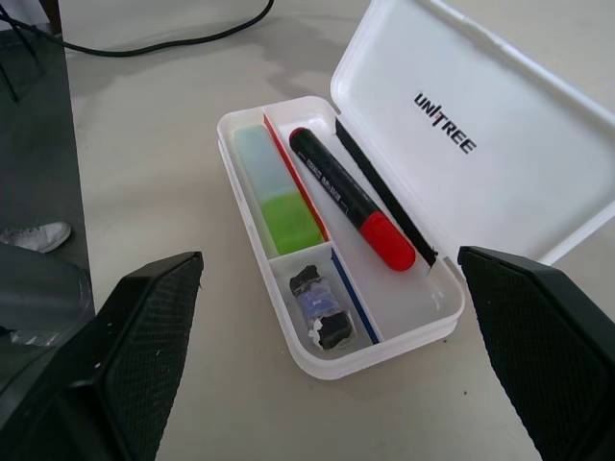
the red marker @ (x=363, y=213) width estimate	0.018 m
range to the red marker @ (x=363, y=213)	0.219 m
